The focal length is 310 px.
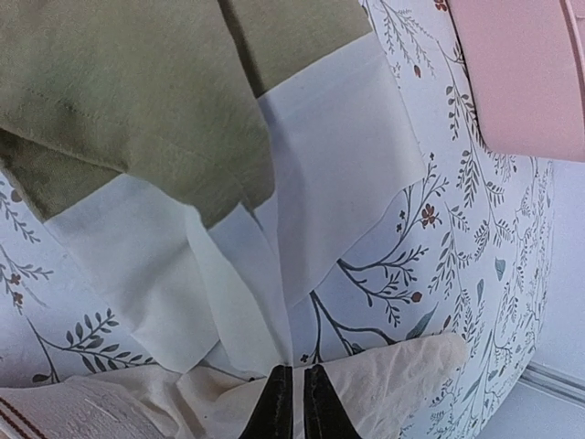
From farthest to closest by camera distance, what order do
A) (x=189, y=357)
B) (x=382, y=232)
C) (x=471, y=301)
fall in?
(x=471, y=301), (x=382, y=232), (x=189, y=357)

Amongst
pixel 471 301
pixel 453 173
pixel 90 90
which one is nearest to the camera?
pixel 90 90

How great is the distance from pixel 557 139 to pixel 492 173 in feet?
0.23

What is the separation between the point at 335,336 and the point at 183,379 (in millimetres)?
72

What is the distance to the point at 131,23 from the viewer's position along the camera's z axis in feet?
0.26

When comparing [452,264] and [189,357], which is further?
[452,264]

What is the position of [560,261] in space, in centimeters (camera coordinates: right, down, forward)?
(38.0, 6.2, 32.8)

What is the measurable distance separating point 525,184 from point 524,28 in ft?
0.56

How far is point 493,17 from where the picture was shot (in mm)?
133

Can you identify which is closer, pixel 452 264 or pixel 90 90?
pixel 90 90

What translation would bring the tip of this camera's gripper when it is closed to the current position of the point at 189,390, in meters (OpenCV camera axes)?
(-0.038, 0.008, -0.001)

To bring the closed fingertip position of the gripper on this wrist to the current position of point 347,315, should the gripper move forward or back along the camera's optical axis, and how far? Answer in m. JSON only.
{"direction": "forward", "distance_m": 0.047}

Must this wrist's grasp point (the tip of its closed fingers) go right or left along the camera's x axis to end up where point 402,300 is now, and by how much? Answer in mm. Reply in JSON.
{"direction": "right", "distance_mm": 58}

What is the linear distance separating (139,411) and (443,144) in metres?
0.19

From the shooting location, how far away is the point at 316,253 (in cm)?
12.7

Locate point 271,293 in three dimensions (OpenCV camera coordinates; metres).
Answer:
(-0.008, 0.028, 0.112)

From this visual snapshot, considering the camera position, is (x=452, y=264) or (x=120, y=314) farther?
(x=452, y=264)

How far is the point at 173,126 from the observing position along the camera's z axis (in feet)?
0.30

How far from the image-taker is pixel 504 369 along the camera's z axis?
11.60 inches

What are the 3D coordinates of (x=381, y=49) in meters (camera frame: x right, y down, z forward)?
(0.043, -0.082, 0.133)

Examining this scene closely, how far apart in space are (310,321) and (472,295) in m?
0.15

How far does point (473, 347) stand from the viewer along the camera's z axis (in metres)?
0.23

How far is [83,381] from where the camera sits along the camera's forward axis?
0.247ft

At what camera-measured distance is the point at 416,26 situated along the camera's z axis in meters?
0.14

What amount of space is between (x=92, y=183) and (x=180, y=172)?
0.03 metres

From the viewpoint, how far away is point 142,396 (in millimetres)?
82

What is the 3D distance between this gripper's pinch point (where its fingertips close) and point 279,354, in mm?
22
